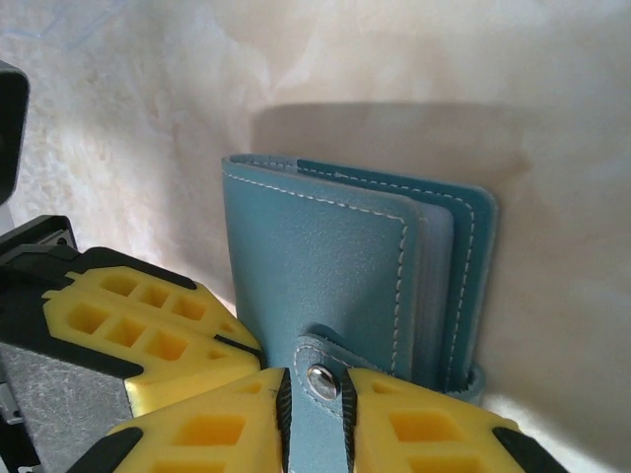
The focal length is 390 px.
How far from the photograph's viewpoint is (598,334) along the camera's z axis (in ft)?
0.24

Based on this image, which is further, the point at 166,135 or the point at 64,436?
the point at 166,135

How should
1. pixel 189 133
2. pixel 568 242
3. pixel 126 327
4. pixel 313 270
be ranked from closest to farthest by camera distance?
pixel 568 242, pixel 313 270, pixel 126 327, pixel 189 133

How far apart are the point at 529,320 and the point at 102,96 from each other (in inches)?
9.13

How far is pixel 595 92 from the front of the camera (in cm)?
6.3

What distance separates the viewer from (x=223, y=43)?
5.01 inches

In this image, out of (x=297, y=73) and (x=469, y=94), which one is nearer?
(x=469, y=94)

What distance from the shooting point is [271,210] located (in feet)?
0.33

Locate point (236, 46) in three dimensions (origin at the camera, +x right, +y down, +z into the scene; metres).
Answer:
(-0.025, -0.062, 0.123)

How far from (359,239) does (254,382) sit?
0.04 metres

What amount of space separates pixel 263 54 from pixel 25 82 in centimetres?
6.6

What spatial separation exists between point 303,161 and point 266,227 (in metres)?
0.02

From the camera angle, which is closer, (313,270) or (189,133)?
(313,270)

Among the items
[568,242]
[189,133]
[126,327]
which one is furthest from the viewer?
[189,133]

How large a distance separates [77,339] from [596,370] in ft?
0.40

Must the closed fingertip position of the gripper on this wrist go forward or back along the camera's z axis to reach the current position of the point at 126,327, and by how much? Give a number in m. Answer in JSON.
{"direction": "forward", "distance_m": 0.022}

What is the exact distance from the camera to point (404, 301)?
7.7 centimetres

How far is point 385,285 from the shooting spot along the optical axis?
0.08 metres

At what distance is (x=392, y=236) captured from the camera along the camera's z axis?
75 millimetres

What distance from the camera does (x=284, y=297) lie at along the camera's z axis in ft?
0.35

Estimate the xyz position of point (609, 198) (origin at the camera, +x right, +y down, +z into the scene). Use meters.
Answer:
(0.050, -0.007, 0.066)

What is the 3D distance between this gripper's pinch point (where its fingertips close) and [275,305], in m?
0.03

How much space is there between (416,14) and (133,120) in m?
0.16

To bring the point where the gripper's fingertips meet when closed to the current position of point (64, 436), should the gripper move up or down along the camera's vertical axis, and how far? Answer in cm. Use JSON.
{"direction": "down", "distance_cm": 1.8}

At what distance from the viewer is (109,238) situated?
27.0 centimetres

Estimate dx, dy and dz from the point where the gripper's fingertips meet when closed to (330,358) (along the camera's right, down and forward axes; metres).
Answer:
(0.003, -0.007, 0.001)

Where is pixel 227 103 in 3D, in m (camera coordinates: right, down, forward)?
(-0.031, -0.048, 0.134)
